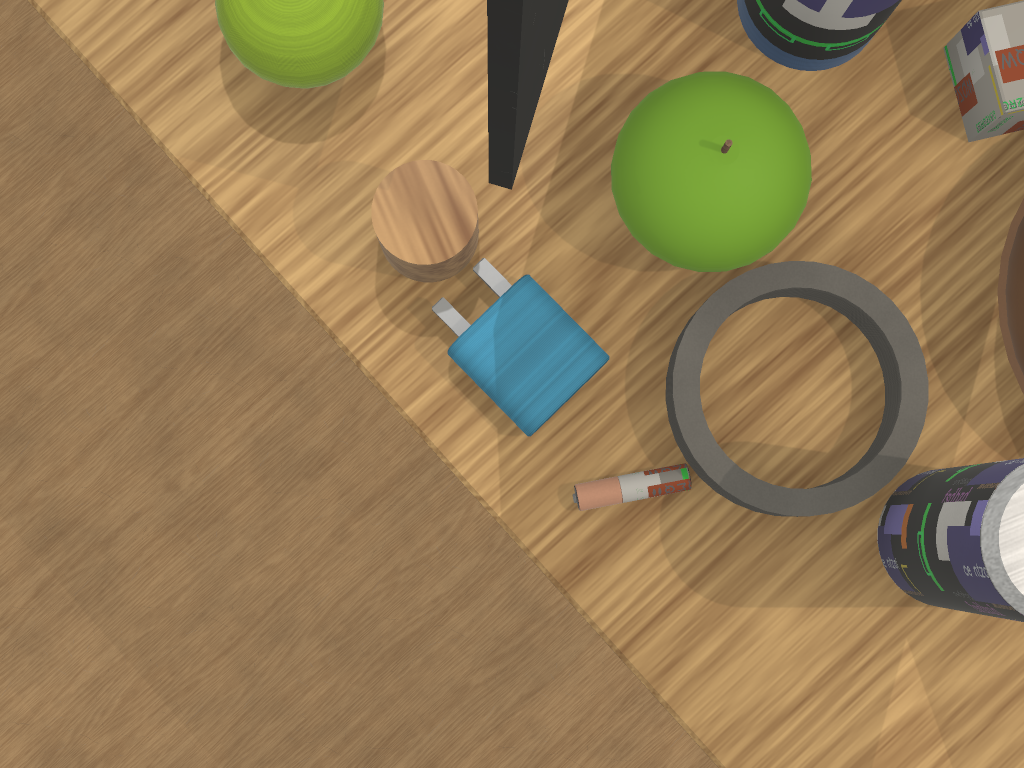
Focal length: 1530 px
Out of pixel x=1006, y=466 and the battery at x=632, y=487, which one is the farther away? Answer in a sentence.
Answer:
Out of pixel x=1006, y=466 and the battery at x=632, y=487, the one further from the camera is the battery at x=632, y=487.
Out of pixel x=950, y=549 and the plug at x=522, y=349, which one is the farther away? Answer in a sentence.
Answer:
Out of pixel x=950, y=549 and the plug at x=522, y=349, the one further from the camera is the plug at x=522, y=349.
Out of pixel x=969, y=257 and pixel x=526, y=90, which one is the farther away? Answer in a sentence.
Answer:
Out of pixel x=969, y=257 and pixel x=526, y=90, the one further from the camera is pixel x=969, y=257.
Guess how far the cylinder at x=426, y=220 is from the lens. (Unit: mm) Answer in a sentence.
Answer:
The distance from the camera to the cylinder at x=426, y=220 is 563 mm.
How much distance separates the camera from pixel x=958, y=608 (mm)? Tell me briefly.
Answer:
The distance between the lens and pixel x=958, y=608 is 541 mm.
